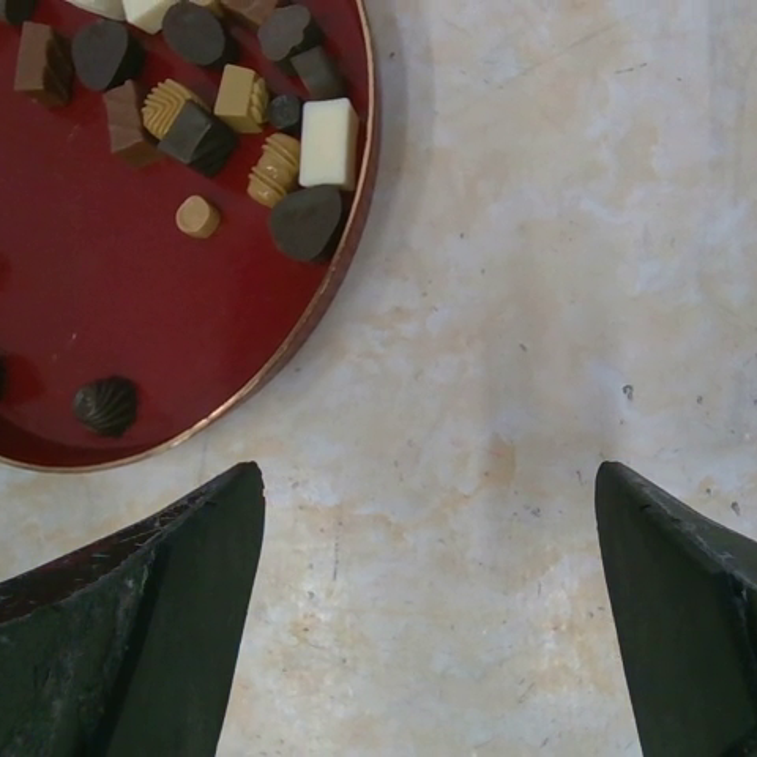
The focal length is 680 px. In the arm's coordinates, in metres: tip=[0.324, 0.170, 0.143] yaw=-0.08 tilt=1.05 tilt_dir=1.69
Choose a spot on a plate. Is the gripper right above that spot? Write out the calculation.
Plate: at (48, 268)
Going straight down, the gripper lands at: (538, 481)
Gap right in the picture: about -0.249 m
Gap up in the picture: about 0.105 m
Picture right, in the arm's axes = (cos(yaw), sin(yaw)) = (cos(-0.08), sin(-0.08)) = (0.997, -0.080)
Picture up, in the arm's axes = (-sin(yaw), cos(yaw)) = (0.080, 0.997)
Move = gap right * picture right + gap up * picture up = -0.249 * (0.997, -0.080) + 0.105 * (0.080, 0.997) = (-0.240, 0.125) m
New position = tip + move = (0.324, 0.170) + (-0.240, 0.125) = (0.084, 0.295) m
Length of the move = sqrt((-0.240)^2 + 0.125^2) = 0.271 m
Lined up (within 0.02 m)? 0.271 >= 0.02, so no
